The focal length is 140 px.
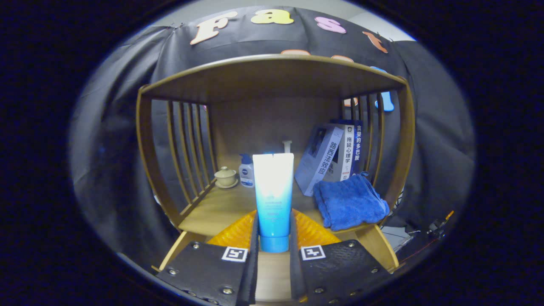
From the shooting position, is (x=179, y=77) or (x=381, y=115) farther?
(x=381, y=115)

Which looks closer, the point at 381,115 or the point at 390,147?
the point at 381,115

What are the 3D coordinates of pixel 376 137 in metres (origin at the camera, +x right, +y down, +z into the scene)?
(0.283, -0.070, 0.310)

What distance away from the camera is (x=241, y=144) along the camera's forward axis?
543 mm

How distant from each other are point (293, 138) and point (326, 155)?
0.626 feet

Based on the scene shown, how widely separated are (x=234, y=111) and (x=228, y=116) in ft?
0.101

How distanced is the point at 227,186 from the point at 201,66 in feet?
1.465

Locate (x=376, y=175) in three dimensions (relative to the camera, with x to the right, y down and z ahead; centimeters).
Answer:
(27.9, 5.2, 30.6)

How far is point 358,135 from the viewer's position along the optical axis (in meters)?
0.362

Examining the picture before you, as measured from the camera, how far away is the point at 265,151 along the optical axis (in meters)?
0.552

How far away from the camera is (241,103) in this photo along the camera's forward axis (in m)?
0.491

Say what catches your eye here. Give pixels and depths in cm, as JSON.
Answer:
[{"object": "tube", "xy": [273, 196], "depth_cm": 11.8}, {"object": "saucer", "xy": [227, 185], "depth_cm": 48.7}, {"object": "bench", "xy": [221, 208], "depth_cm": 36.9}]

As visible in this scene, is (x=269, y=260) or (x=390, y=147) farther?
(x=390, y=147)

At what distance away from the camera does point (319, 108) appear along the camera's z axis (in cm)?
49.7

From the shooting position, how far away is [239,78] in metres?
0.236

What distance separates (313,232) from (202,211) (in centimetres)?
37.2

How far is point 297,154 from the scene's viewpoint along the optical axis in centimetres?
55.6

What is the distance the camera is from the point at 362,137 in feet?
1.187
